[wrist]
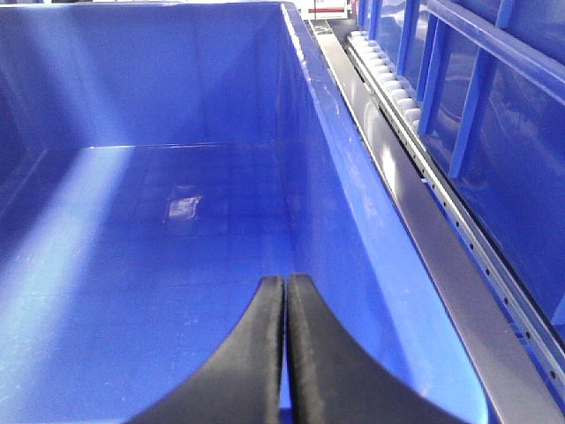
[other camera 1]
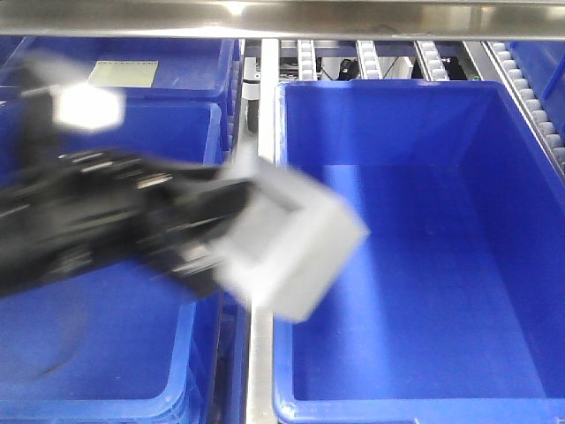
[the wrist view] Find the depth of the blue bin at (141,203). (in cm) 46.0
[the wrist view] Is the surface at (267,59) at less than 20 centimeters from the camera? No
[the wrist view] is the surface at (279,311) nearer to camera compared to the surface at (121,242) Yes
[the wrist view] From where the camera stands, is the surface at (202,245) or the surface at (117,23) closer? surface at (202,245)
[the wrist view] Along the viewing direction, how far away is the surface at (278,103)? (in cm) 49.5
